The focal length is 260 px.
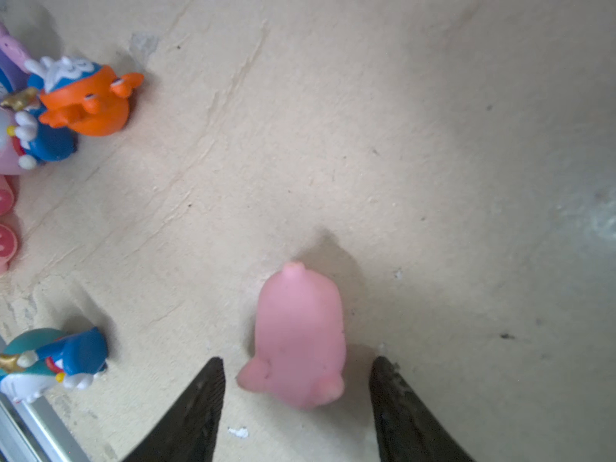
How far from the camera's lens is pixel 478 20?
0.286 ft

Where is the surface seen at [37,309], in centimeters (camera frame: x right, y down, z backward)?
(-15.2, 4.1, -14.0)

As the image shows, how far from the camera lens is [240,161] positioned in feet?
0.356

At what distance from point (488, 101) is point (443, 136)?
0.055 ft

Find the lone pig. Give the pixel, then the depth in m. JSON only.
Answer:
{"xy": [300, 320], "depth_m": 0.084}

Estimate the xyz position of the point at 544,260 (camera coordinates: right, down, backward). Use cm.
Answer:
(7.6, 0.9, -8.7)

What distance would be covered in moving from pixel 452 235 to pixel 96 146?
0.164 meters

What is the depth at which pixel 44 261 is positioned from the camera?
5.40 inches

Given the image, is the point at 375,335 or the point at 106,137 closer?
the point at 375,335

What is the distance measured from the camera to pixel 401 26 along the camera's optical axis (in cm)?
9.2

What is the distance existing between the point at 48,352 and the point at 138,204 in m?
0.072

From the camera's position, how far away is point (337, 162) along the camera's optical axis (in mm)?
100

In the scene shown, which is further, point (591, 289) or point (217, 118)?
point (217, 118)

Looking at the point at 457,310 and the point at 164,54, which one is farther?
the point at 164,54

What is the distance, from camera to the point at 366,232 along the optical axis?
0.323 feet

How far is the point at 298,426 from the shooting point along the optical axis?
0.108 m

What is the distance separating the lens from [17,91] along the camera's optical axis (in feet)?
0.391

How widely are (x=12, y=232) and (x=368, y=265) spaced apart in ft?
0.624
